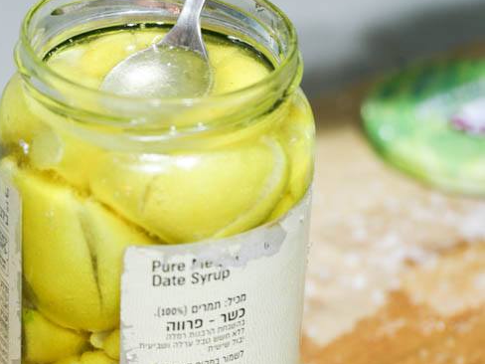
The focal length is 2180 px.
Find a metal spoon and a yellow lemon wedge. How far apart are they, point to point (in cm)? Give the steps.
Metal spoon: pixel (180, 43), depth ≈ 61.5 cm
Yellow lemon wedge: pixel (195, 190), depth ≈ 56.7 cm
Offset across the image ≈ 4.0 cm
Depth offset = 61.5 − 56.7 = 4.8 cm
Total distance = √(offset across the image² + depth offset²) = √(4.0² + 4.8²) = 6.2 cm
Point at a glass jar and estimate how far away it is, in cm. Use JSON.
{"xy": [147, 257], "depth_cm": 56.6}
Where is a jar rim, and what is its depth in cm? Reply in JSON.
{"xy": [163, 105], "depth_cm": 56.3}
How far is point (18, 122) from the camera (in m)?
0.593
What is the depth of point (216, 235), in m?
0.571
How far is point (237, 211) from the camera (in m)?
0.572
